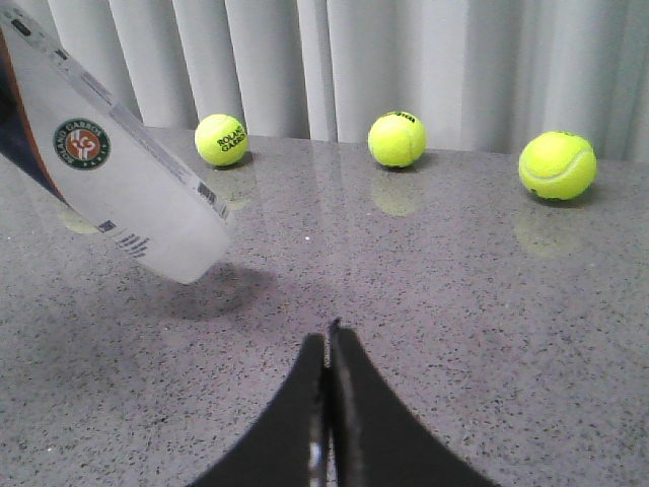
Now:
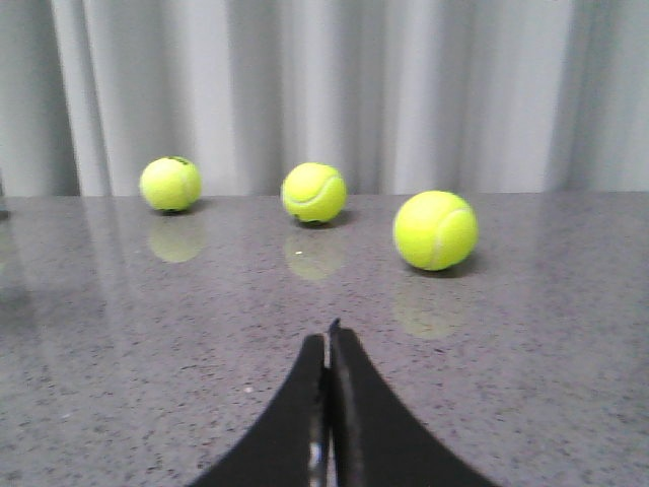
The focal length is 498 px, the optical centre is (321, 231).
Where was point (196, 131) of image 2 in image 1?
[425, 80]
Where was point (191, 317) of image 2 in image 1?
[424, 303]
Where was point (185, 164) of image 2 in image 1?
[411, 121]
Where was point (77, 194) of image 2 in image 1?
[308, 136]
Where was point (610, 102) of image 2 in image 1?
out of view
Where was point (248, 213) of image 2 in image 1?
[474, 176]
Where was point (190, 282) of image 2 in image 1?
[419, 259]
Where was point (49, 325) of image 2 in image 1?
[300, 287]
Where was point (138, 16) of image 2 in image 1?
out of view
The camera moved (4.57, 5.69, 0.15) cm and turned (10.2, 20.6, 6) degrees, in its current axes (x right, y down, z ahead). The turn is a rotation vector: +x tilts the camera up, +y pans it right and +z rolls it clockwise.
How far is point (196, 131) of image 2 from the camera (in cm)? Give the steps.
Same point in image 1: (425, 80)
Lens distortion: small
With the camera's turn undone = (425, 80) rotated by (-10.2, -20.6, -6) degrees = (232, 174)
Parallax in y = 174 - 131 = 43 px
Pixels from centre = 174 - 231 = -57 px
Depth = (focal length * move down - pixels from centre * move ahead) / parallax = (498 * 5.69 - (-57) * 0.15) / 43 = (2833.62 - (-8.55)) / 43 = 2842.17 / 43 = 66.1 cm
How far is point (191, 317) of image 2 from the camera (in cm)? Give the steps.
Same point in image 1: (424, 303)
Lens distortion: small
With the camera's turn undone = (424, 303) rotated by (-10.2, -20.6, -6) degrees = (255, 394)
Parallax in y = 394 - 317 = 77 px
Pixels from centre = 394 - 231 = 163 px
Depth = (focal length * move down - pixels from centre * move ahead) / parallax = (498 * 5.69 - 163 * 0.15) / 77 = (2833.62 - 24.45) / 77 = 2809.17 / 77 = 36.5 cm
